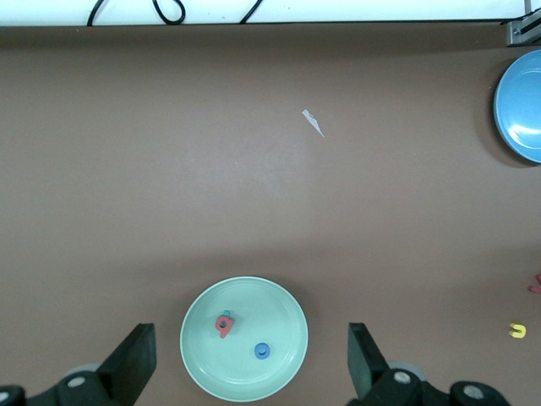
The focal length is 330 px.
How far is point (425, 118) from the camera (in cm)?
56.1
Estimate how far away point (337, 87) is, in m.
0.545
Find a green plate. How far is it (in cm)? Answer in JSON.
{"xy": [228, 367], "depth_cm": 52.8}
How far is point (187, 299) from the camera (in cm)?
52.6
